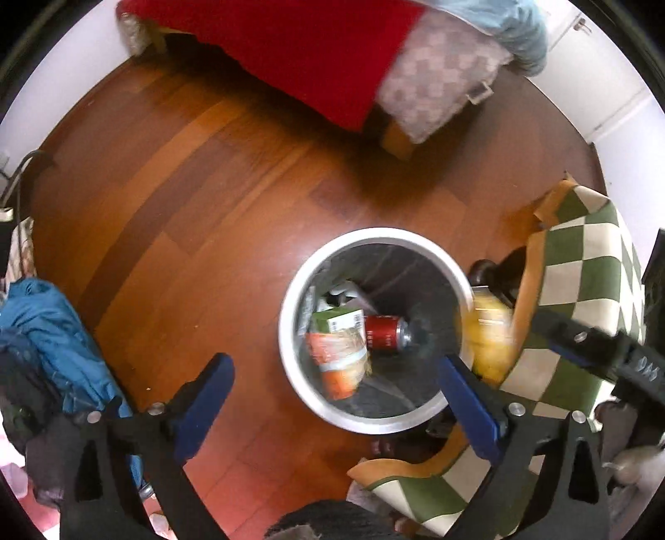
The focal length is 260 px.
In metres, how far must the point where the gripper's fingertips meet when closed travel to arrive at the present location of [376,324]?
0.315

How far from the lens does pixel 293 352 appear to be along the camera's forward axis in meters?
0.267

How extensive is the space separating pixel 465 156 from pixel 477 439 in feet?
3.013

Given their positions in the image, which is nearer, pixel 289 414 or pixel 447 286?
pixel 447 286

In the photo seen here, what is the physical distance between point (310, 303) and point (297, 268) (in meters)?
0.279

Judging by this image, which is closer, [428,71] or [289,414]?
[428,71]

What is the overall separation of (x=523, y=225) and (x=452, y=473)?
2.744 feet

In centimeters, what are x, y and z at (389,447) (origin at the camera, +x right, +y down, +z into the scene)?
(12.2, 37.1, 47.5)

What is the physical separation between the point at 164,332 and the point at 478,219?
2.985 feet

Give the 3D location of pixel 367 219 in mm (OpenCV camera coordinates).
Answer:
(81, -153, 617)

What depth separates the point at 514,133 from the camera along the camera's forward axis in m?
0.852

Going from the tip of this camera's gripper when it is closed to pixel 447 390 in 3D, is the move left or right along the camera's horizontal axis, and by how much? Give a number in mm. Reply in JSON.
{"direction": "right", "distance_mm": 52}

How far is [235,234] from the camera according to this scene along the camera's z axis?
1.838ft

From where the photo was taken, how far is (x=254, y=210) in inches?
22.78

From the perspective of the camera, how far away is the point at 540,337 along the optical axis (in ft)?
0.906

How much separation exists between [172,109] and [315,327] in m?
0.894

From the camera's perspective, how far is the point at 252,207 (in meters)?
0.580

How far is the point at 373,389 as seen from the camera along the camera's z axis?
37.5 centimetres

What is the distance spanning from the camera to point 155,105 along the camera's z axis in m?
0.601

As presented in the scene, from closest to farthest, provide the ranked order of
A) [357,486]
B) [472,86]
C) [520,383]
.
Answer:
[520,383]
[472,86]
[357,486]

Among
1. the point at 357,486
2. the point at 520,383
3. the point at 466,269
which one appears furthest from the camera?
the point at 466,269

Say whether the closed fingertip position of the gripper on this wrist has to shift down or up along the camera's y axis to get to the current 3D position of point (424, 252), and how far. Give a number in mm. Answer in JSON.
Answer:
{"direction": "up", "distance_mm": 73}

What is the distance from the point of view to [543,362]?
243mm

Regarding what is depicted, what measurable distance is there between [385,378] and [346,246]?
9.49 inches

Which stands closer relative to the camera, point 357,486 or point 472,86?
point 472,86

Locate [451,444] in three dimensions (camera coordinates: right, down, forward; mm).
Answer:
(178, 249, 301)

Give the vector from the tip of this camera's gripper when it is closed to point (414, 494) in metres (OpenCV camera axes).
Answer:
(0.099, 0.230, 0.092)
